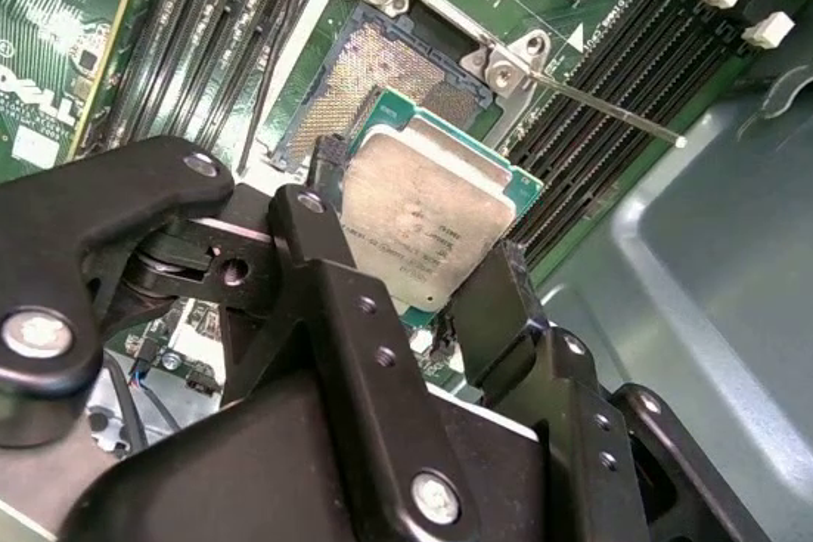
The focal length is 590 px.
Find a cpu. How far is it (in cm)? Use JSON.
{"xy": [427, 216], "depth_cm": 14.8}
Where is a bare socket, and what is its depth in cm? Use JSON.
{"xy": [390, 76], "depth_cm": 18.4}
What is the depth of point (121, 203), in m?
0.09
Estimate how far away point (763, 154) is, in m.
0.18
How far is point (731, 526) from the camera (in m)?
0.10
